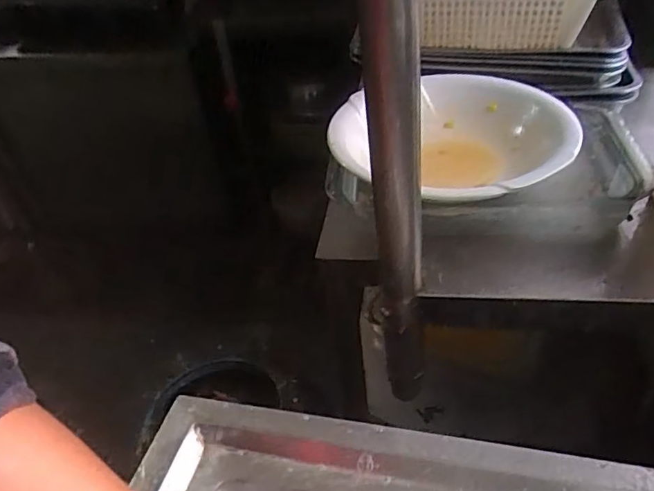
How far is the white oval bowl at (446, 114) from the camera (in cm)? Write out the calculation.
Edge pixels: (326, 138), (582, 138)
Actual size ≈ 32.5 cm
Size in the image = 582 - 326 = 256 px
Focal length ≈ 550 px
Depth = focal length * actual size / size in the image = 550 * 32.5 / 256 = 69.8 cm
